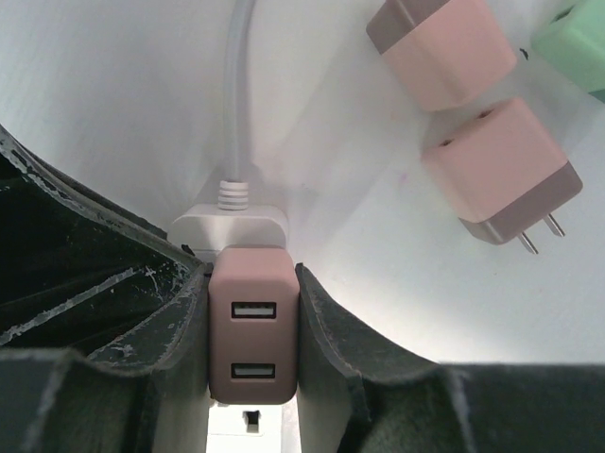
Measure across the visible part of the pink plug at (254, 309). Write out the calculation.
Actual size ≈ 4.7 cm
Edges: (254, 248), (254, 403)
Apparent size = 403 - 248 = 155 px
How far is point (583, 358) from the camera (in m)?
0.192
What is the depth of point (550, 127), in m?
0.173
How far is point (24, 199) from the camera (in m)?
0.104
